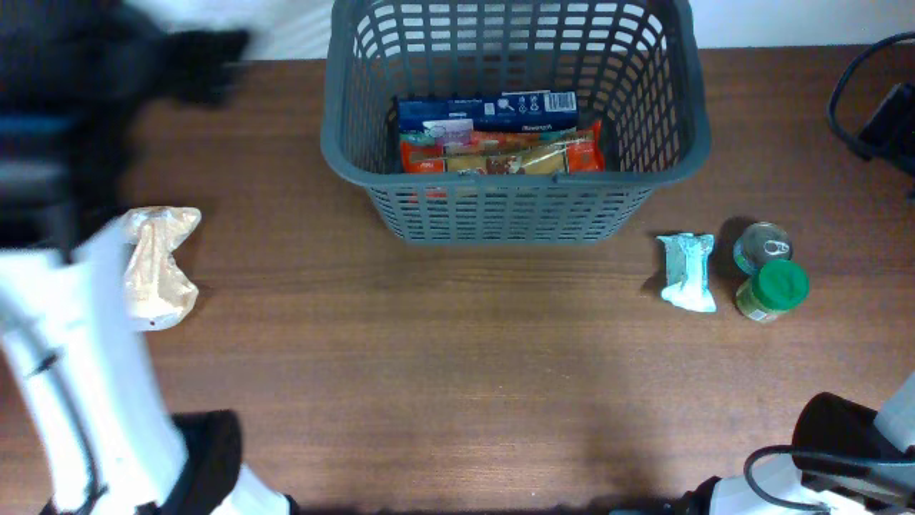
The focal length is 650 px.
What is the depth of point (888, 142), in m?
0.535
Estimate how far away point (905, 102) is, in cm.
54.8
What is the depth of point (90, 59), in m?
0.356
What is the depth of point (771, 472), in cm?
58.8
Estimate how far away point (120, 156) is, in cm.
34.9
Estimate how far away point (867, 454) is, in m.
0.413
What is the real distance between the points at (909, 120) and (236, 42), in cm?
53.8
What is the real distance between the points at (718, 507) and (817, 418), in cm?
21.2
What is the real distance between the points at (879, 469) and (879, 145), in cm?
29.5
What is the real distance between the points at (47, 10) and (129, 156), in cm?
7.9
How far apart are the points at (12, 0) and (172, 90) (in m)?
0.163
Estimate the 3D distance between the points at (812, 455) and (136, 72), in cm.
53.2
